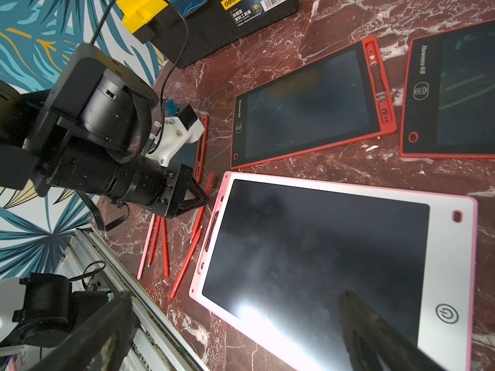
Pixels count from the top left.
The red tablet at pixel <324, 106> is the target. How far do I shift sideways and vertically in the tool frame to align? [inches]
To center the red tablet at pixel <324, 106> on the tool axis, the gripper moves 4.8 in to the right and 1.9 in up.
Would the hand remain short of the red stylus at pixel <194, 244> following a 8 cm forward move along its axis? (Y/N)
Y
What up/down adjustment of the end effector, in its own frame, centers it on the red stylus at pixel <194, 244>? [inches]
The TCP, moving up or down in the gripper frame to center on the red stylus at pixel <194, 244>, needs to go 5.8 in down.
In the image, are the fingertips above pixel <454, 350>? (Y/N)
Y.
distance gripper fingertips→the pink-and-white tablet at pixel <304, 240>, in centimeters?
About 17.2 cm straight-line.
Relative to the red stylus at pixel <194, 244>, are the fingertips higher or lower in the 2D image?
In the 2D image, the fingertips appear lower than the red stylus at pixel <194, 244>.
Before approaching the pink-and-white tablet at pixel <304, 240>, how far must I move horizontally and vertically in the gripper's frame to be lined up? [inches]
It's 3.2 in to the right and 3.1 in down in the gripper's frame.
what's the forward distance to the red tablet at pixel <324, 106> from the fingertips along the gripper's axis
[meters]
About 0.239 m, forward only.
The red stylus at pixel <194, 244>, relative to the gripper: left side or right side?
Left!
